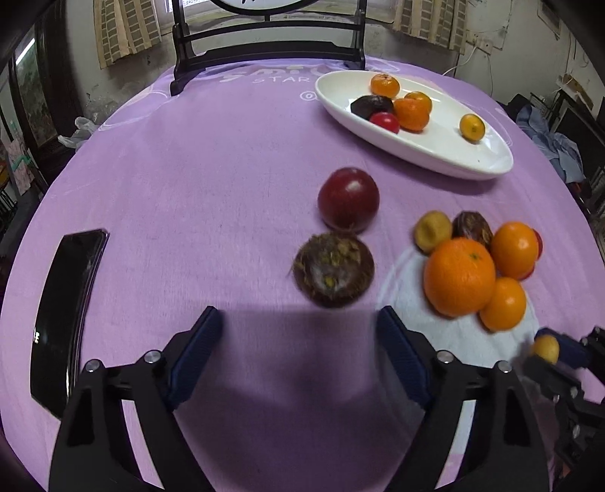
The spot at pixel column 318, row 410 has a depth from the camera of 92 millimeters.
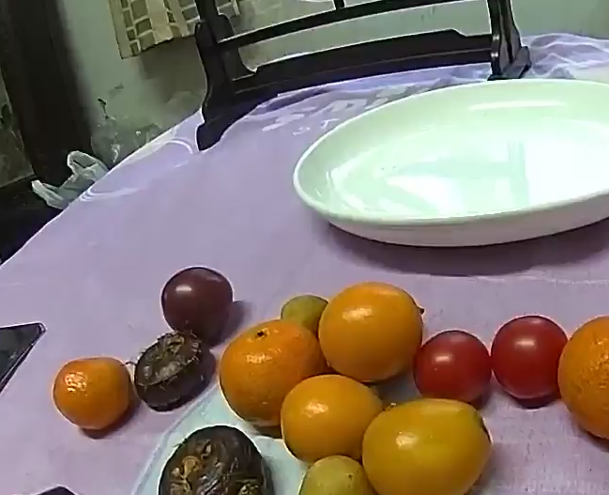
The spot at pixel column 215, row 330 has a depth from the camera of 305 millimeters.
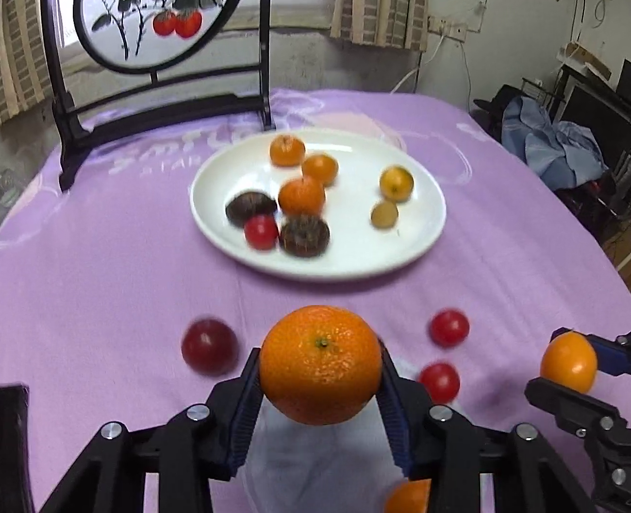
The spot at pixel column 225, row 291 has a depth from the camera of 230 millimeters.
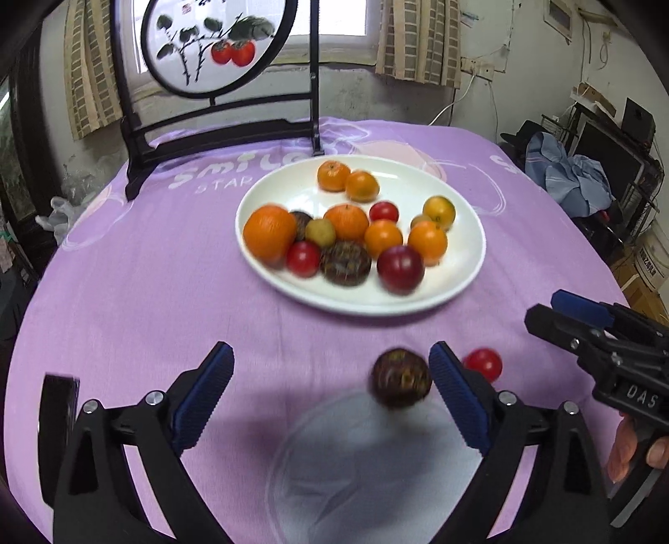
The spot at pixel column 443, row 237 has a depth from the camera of 213 millimeters.
